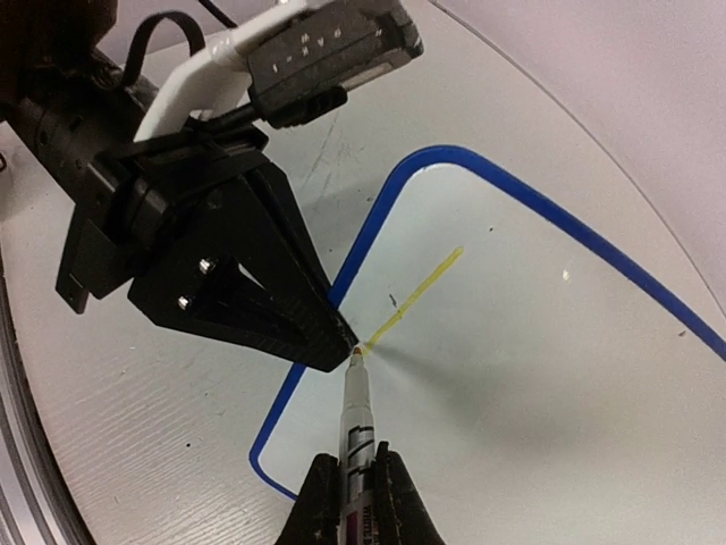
What distance is pixel (462,325) from the camera at?
Answer:
127 mm
Could you estimate how far pixel (92,471) is from the camera?
Answer:
210 mm
Judging by depth only, is pixel (661,481) nearer to the viewer than pixel (125,313)?
Answer:
yes
How far back from the lens is pixel (486,355)?
Answer:
129 mm
